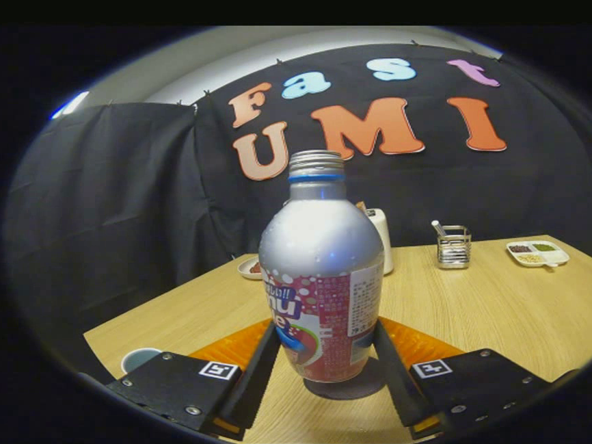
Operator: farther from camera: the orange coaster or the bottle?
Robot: The orange coaster
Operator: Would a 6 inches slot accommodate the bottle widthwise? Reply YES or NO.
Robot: YES
